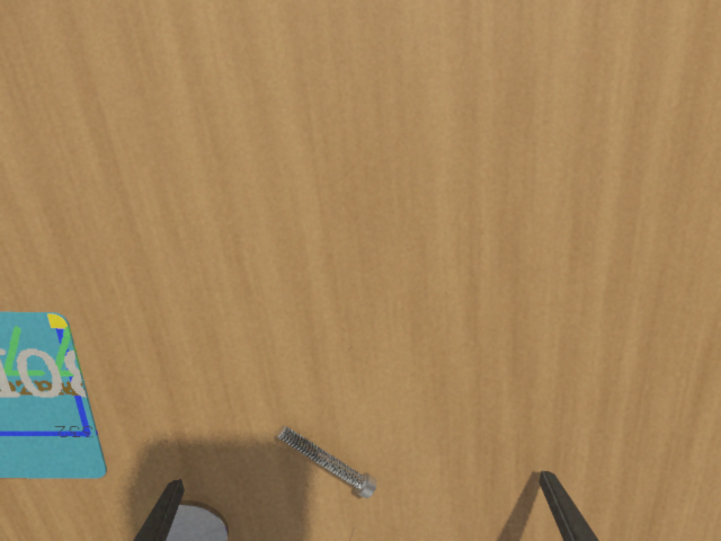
Tell me how far into the scene the coin at 197,523 sits, measured from the camera. Report lengths in metres. Return JSON. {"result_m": 0.143}
What's the depth to the bolt at 331,462? Report lengths in metres. Return JSON. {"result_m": 0.132}
What's the depth of the spot at pixel 311,219 in this frame? Report lengths in metres. Return JSON. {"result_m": 0.108}
What's the camera's distance to the spot at pixel 379,209? Report lengths in metres. Return JSON. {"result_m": 0.107}
How far is the spot at pixel 359,272 from where the picture was taken? Report lengths in metres. Return JSON. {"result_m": 0.113}
What's the as-the-crow-flies distance from the bolt at 331,462 to the coin at 197,523? Report lengths in metres. Return JSON. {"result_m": 0.049}
Need to know how much deeper the spot at pixel 675,292 is than the spot at pixel 562,9. Report lengths in metres. Return JSON. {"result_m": 0.025}
What depth would a depth sensor at the camera report for the spot at pixel 338,310? Report lengths in metres. Return JSON. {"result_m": 0.117}
